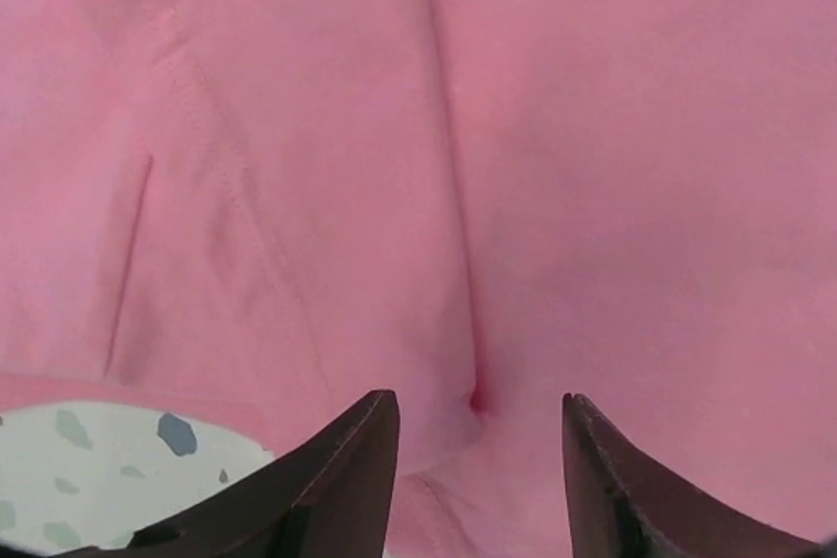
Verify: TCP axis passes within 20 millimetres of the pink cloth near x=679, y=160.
No

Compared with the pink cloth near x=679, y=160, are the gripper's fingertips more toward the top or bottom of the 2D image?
Bottom

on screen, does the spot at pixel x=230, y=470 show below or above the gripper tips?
Below

